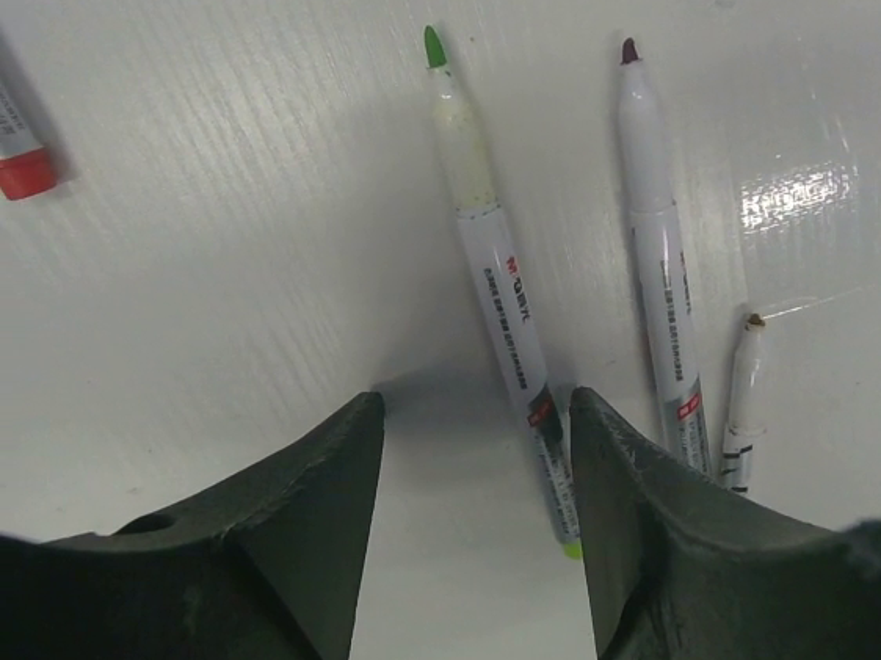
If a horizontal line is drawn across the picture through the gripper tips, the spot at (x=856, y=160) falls above it.
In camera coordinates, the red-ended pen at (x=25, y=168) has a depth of 5 in.
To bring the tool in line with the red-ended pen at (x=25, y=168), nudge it left.
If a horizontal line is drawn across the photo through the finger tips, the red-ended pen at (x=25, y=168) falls above it.
